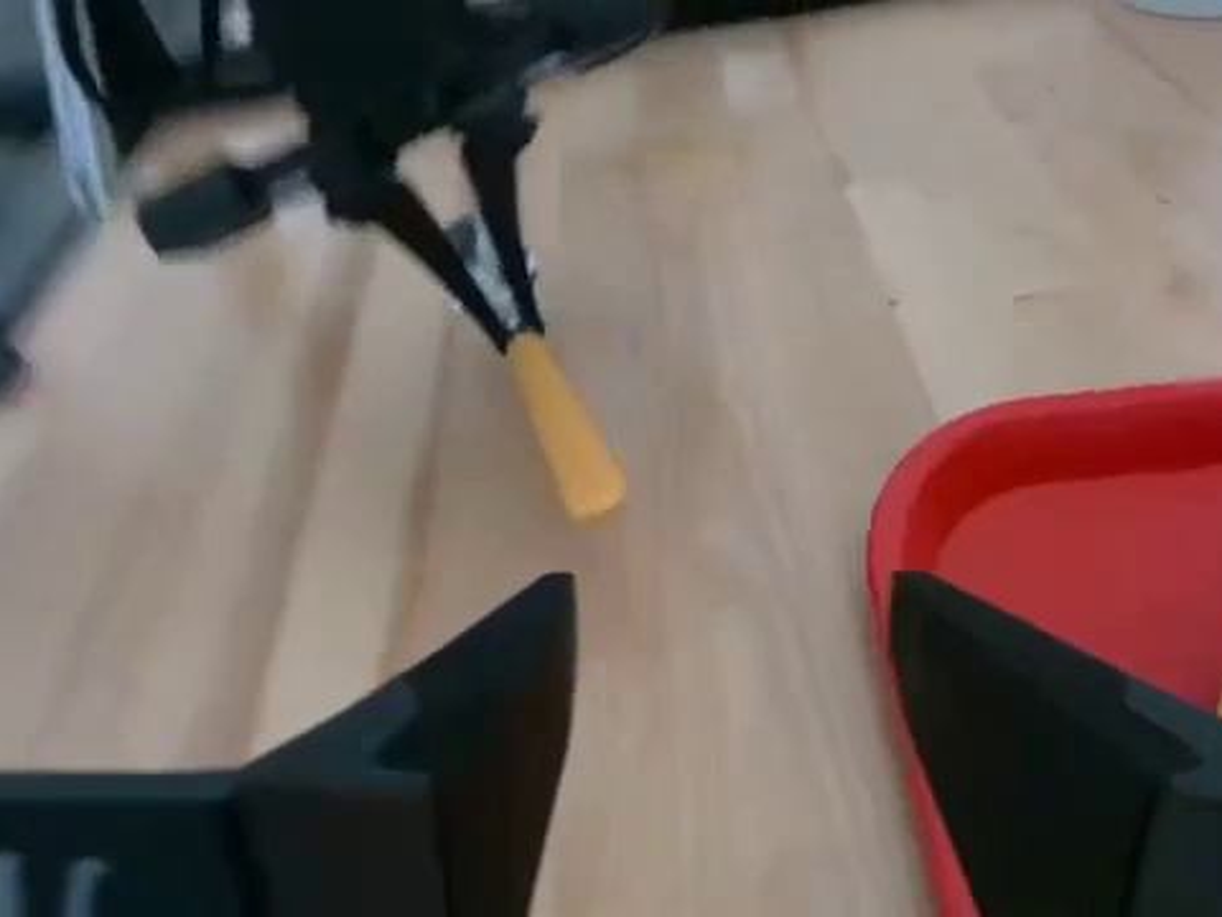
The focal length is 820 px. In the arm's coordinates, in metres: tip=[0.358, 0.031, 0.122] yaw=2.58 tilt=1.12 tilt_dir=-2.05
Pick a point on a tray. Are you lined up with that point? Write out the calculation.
Tray: pixel (1136, 510)
Spot straight below the gripper: (776, 884)
Error right in the picture ≈ 0.123 m
Error up in the picture ≈ 0.102 m
Picture right, in the arm's axes = (cos(yaw), sin(yaw)) = (cos(2.58), sin(2.58)) = (-0.846, 0.533)
Picture up, in the arm's axes = (-sin(yaw), cos(yaw)) = (-0.533, -0.846)
Move = error right × picture right + error up × picture up = 0.123 × (-0.846, 0.533) + 0.102 × (-0.533, -0.846) = (-0.158, -0.021) m
New position = tip + move = (0.358, 0.031) + (-0.158, -0.021) = (0.200, 0.010) m
Length of the move = √((-0.158)² + (-0.021)²) = 0.159 m
Lined up (within 0.02 m)? 0.159 ≥ 0.02, so no
